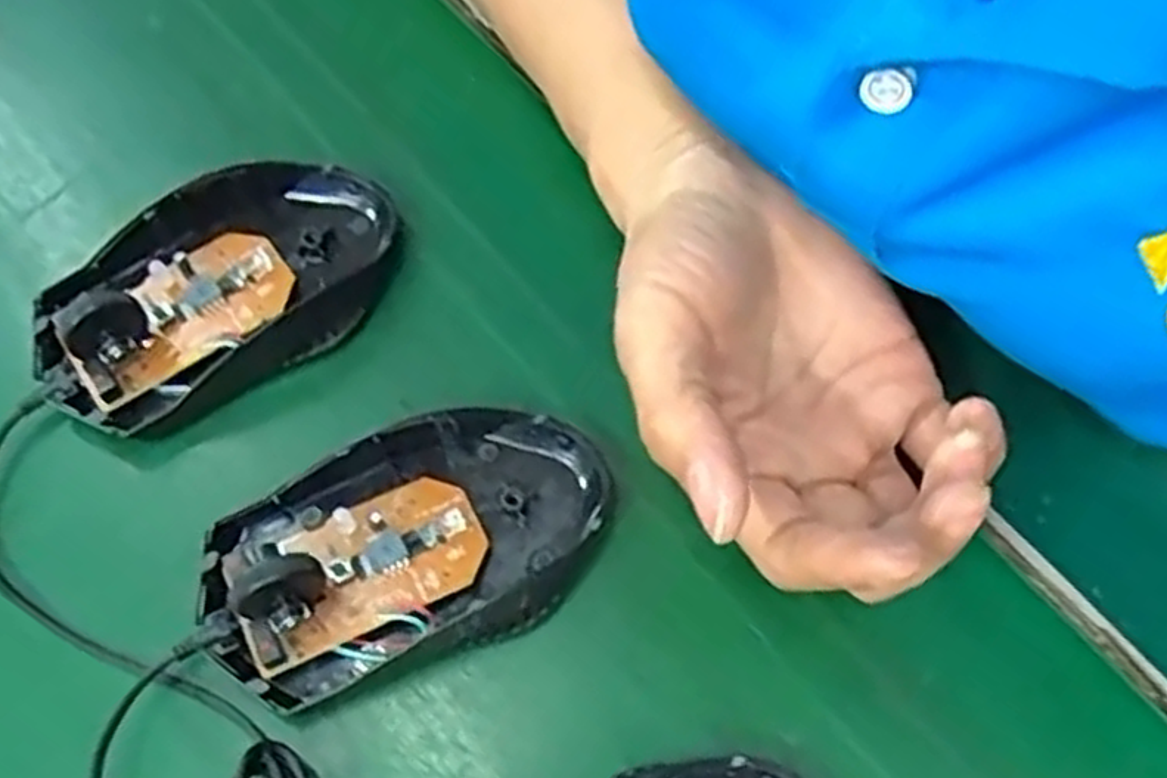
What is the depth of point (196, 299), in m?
0.298
